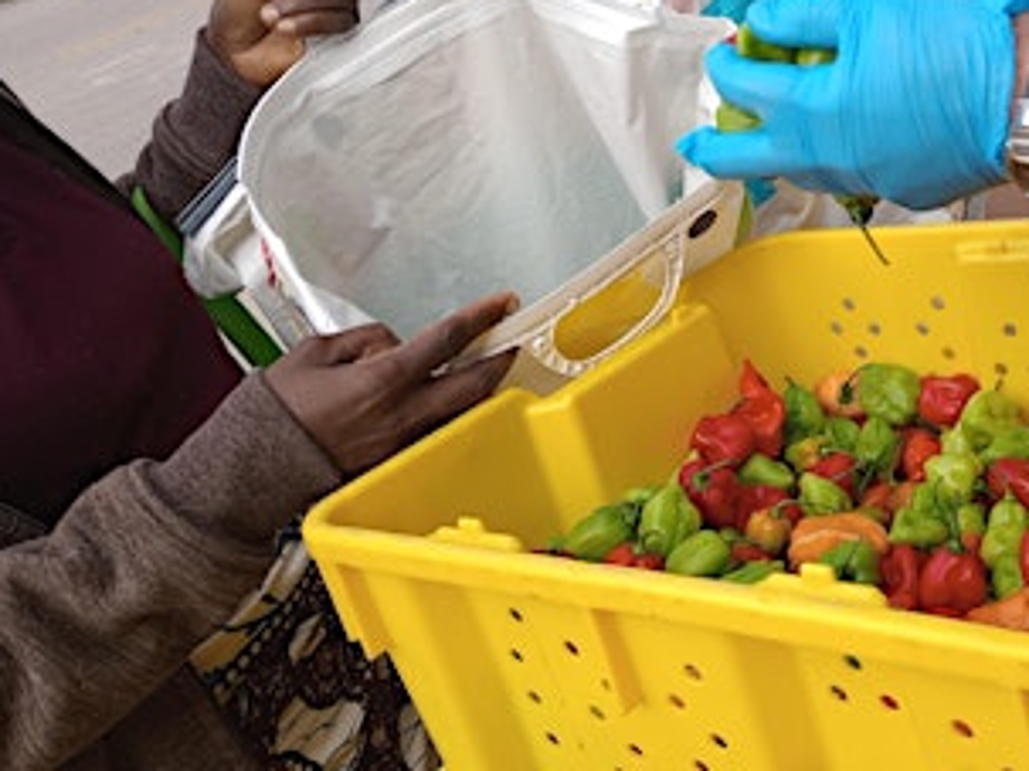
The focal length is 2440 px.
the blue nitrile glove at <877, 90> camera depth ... 1.1 meters.
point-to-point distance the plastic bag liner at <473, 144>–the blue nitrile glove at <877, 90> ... 0.5 meters.
